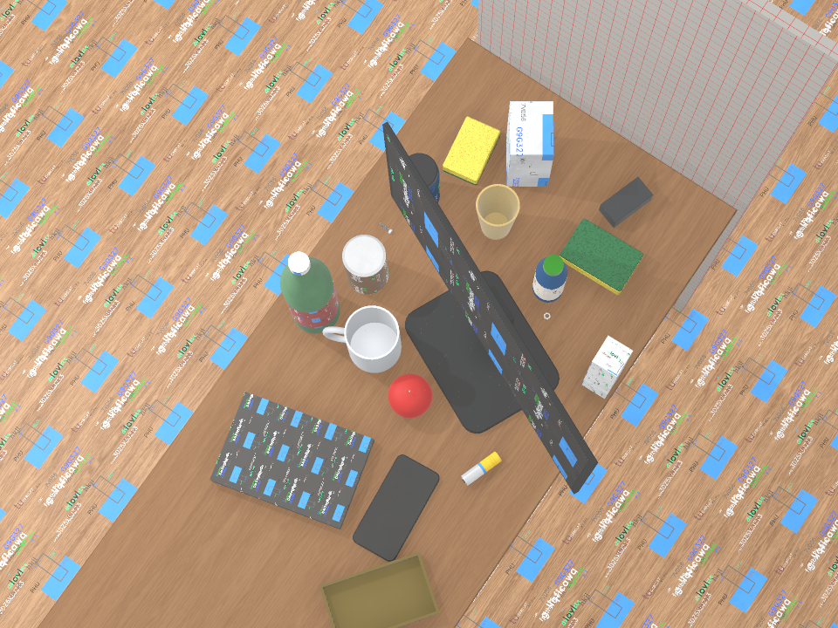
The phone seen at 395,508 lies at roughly 248cm from the camera.
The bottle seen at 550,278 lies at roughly 244cm from the camera.
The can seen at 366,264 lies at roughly 245cm from the camera.
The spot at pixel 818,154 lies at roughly 351cm from the camera.
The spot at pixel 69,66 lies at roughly 359cm from the camera.
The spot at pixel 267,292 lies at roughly 347cm from the camera.
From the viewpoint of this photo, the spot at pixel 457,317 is 254cm away.
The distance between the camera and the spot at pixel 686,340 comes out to 343cm.
